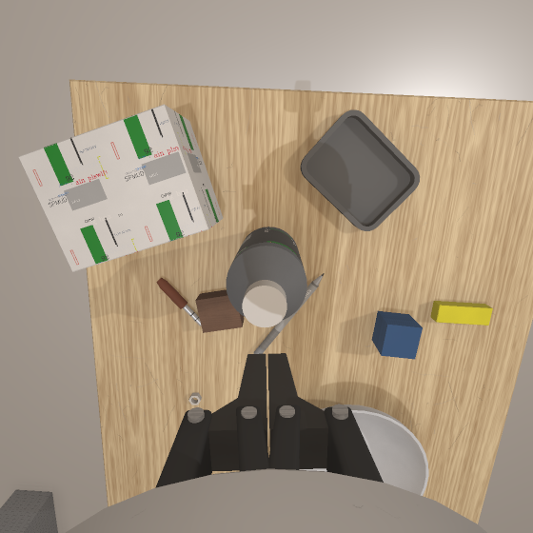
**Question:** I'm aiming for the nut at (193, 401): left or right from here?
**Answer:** left

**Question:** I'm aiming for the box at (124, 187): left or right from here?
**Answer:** left

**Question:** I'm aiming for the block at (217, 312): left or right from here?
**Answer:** left

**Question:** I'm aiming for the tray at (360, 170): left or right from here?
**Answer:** right

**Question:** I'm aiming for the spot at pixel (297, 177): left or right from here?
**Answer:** right

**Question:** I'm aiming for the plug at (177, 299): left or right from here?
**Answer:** left

